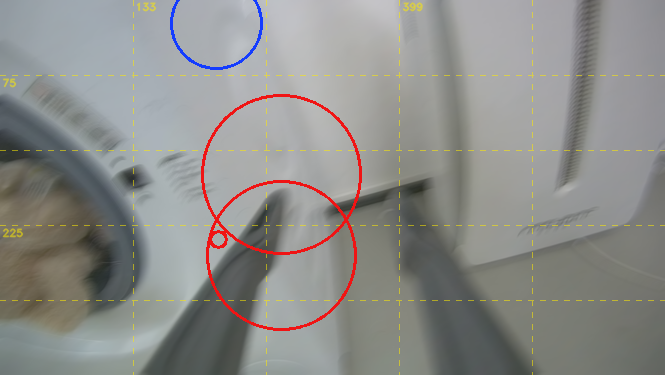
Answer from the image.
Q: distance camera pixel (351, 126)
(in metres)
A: 0.756 m
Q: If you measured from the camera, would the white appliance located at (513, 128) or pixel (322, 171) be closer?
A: the white appliance located at (513, 128)
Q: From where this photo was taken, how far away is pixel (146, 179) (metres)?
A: 0.260 m
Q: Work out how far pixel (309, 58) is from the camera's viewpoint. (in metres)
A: 0.665 m
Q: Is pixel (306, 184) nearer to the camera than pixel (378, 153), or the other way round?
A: pixel (306, 184)
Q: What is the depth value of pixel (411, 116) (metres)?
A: 0.740 m
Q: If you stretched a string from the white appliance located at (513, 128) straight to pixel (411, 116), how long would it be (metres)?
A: 0.374 m
